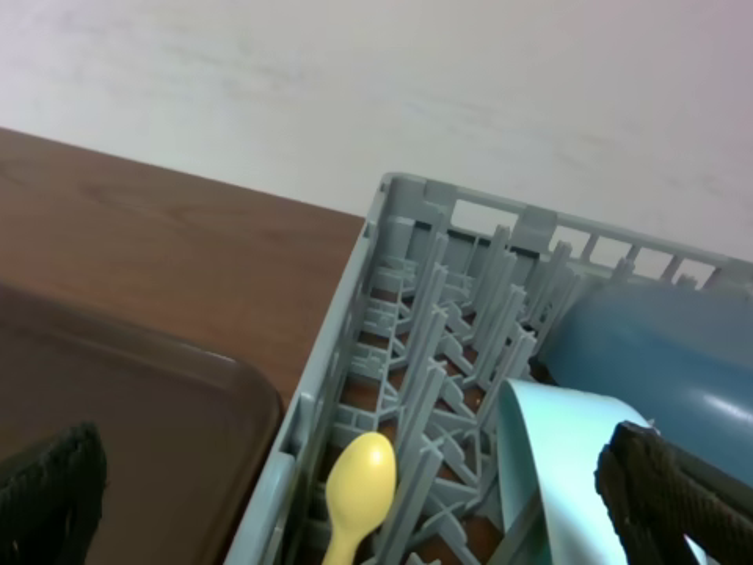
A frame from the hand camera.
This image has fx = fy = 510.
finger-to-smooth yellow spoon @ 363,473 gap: 16.1 cm.
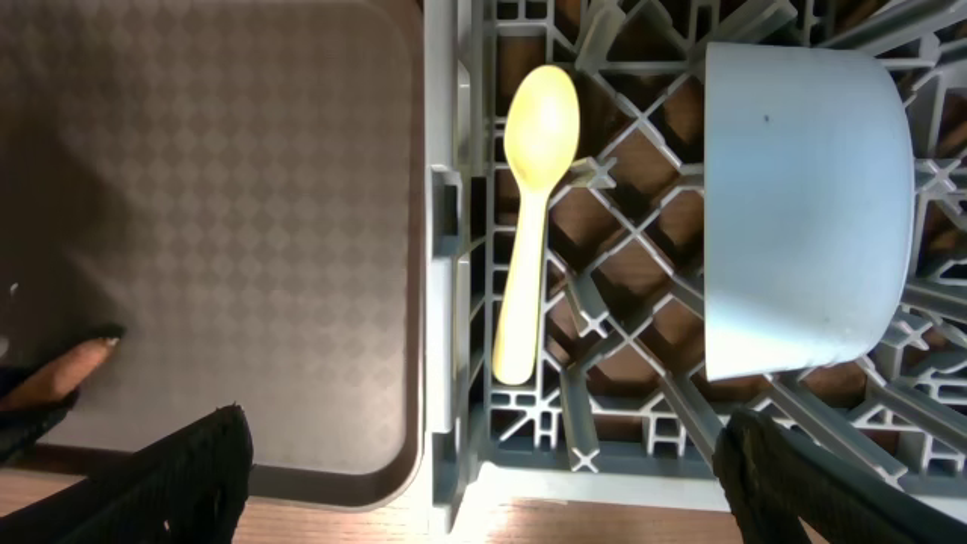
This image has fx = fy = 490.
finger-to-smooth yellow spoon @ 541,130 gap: 15.3 cm.
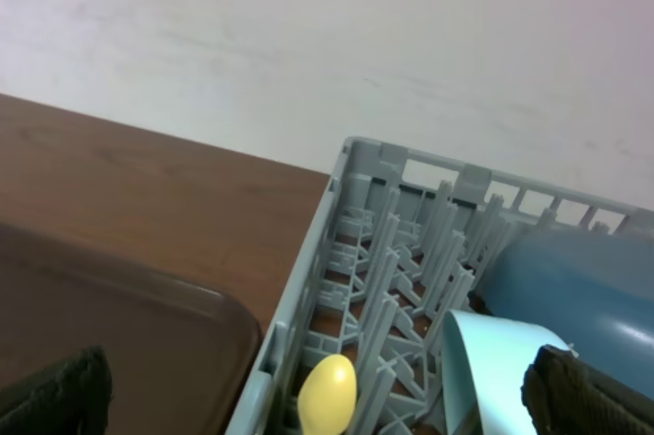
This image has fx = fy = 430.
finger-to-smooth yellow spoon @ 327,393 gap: 15.9 cm.
